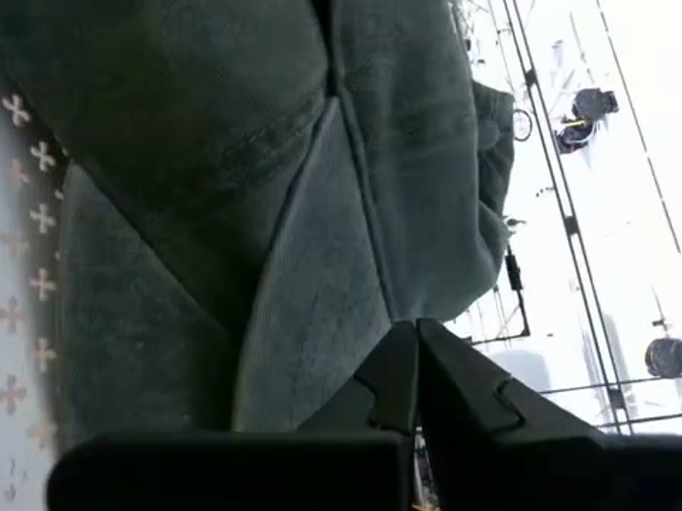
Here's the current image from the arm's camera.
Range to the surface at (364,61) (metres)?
About 0.121 meters.
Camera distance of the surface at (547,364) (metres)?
About 2.924 meters.
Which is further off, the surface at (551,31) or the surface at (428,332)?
The surface at (551,31).
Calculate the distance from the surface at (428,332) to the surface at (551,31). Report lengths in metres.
About 4.030 meters.
